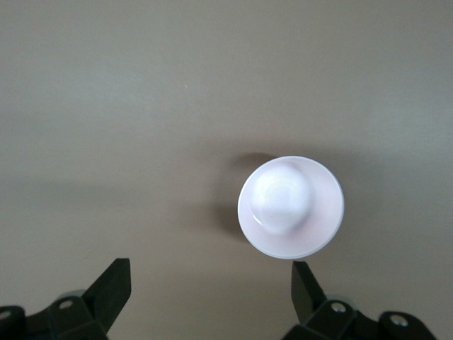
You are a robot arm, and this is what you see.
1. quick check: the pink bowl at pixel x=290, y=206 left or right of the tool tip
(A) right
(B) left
A
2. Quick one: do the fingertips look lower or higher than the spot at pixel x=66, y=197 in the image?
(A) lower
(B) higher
A
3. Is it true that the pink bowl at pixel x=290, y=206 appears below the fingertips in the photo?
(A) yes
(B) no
B
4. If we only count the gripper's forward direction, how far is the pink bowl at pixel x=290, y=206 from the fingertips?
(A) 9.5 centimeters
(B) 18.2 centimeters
B
